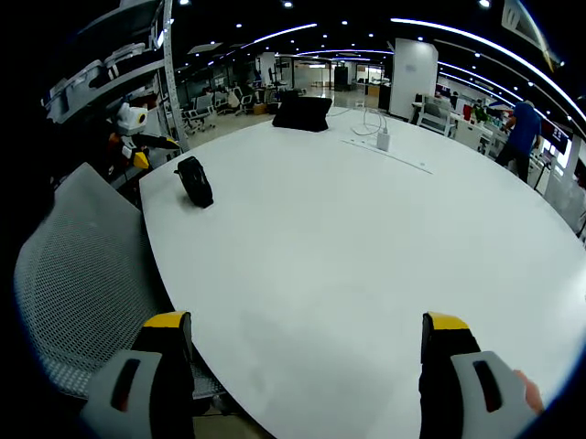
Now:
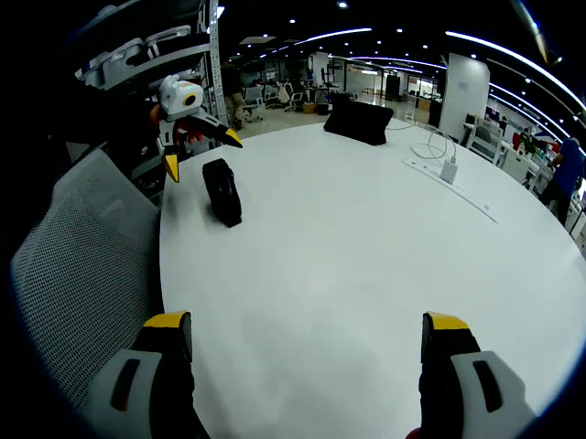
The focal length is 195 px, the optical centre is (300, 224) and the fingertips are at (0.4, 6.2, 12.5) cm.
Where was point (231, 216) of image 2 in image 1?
[206, 200]
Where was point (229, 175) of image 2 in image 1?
[200, 168]
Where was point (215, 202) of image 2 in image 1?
[191, 192]
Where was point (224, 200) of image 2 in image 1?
[198, 189]
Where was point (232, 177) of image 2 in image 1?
[202, 170]
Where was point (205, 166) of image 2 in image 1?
[179, 164]
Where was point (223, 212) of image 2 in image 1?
[199, 198]
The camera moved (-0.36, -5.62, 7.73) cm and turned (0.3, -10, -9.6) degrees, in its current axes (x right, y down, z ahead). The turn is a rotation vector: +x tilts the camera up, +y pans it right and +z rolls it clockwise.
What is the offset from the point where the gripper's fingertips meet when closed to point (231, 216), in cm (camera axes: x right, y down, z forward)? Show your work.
In image 1: (206, 200)
Lens distortion: too large to triangulate
Depth ~ 28.3 cm
Right of the camera ~ -10.5 cm
Down from the camera ~ -1.2 cm
Offset = (right, down, depth) - fingertips = (-10.5, -1.2, 28.3) - (0.4, 6.2, 12.5) = (-10.9, -7.4, 15.8) cm
Would closing now pinch that exact spot? no
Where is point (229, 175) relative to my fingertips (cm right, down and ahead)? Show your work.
In image 1: (200, 168)
Lens distortion: too large to triangulate
Depth ~ 27.4 cm
Right of the camera ~ -10.7 cm
Down from the camera ~ -7.5 cm
Offset = (right, down, depth) - fingertips = (-10.7, -7.5, 27.4) - (0.4, 6.2, 12.5) = (-11.1, -13.7, 14.9) cm
Would closing now pinch that exact spot? no
